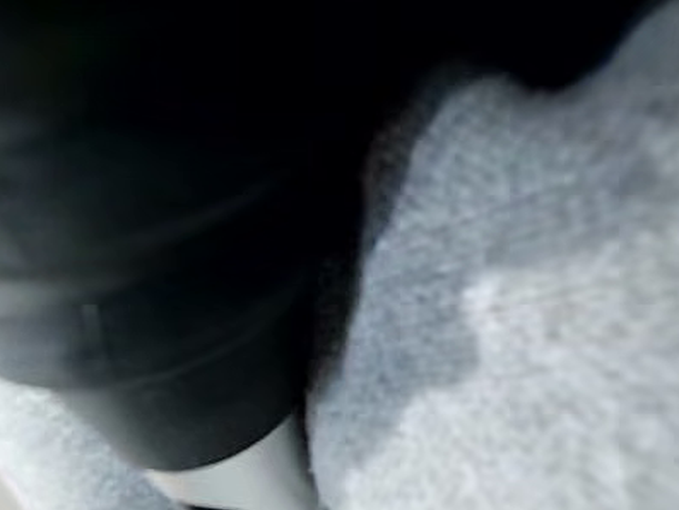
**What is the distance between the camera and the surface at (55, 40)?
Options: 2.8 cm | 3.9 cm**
3.9 cm

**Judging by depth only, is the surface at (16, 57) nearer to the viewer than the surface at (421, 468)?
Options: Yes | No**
Yes

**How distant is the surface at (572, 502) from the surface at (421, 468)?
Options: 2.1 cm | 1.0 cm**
2.1 cm

